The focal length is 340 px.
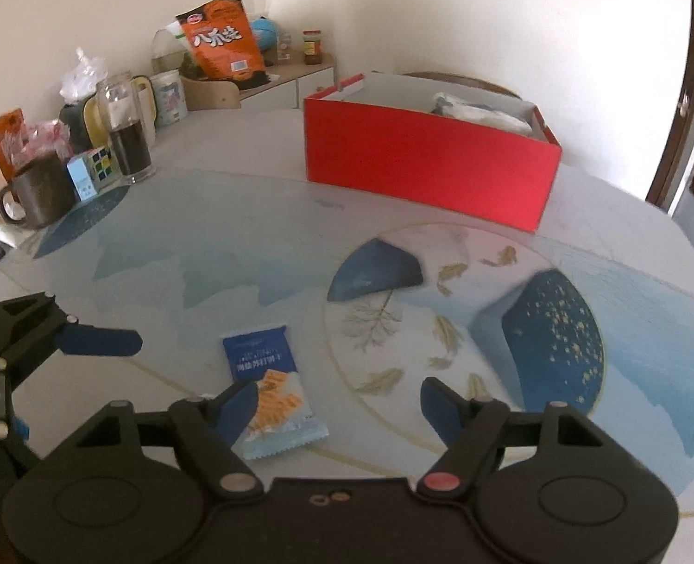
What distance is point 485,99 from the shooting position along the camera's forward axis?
0.434m

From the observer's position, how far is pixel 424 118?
1.003 feet

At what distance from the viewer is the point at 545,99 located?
0.919m

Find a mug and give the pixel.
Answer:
(39, 194)

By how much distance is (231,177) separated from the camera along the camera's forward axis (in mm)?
427

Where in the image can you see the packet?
[266, 380]

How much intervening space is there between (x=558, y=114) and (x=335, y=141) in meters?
1.037

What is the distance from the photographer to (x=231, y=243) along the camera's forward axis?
1.058ft

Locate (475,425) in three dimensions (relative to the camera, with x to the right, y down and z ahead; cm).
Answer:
(3.2, 3.5, 7.6)

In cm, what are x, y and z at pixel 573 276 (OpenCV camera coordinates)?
(22.9, -0.9, 29.5)

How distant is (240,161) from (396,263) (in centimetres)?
30.3

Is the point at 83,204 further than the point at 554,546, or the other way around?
the point at 83,204

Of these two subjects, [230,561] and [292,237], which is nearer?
[230,561]

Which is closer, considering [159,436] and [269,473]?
[159,436]

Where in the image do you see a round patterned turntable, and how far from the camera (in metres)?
(465, 310), 0.263 metres

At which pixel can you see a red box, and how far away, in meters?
[427, 156], 0.335 meters

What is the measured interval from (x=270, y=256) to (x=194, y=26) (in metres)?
0.710

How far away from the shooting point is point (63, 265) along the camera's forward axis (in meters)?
0.306

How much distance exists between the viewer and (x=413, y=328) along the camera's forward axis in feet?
0.817

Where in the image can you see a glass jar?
(129, 134)

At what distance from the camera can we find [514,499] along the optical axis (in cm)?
4.6

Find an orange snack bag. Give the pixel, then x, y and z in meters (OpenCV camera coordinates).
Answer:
(223, 36), at (-0.281, -0.577, 0.616)

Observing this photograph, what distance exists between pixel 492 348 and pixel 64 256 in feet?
1.546
